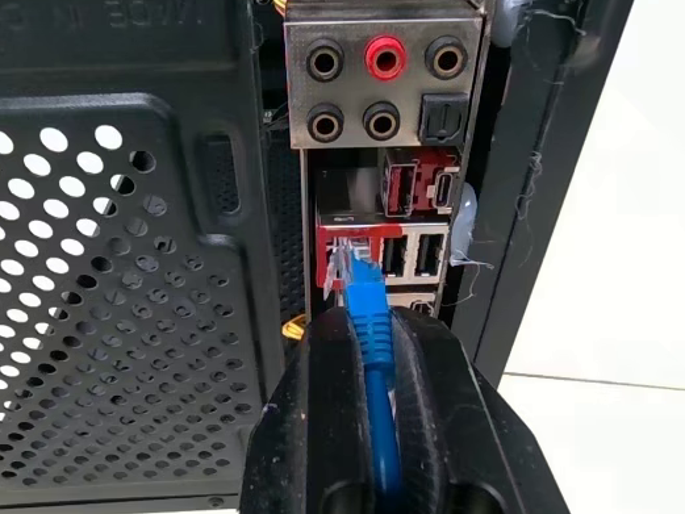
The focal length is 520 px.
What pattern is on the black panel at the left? It has rows of small round holes.
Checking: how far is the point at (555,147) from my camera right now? 116 mm
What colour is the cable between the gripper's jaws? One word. Blue
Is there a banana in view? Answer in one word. No
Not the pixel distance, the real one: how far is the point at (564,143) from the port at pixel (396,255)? 45 mm
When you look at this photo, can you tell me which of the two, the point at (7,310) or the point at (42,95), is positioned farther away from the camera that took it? the point at (7,310)
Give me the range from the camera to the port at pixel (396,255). 132 mm
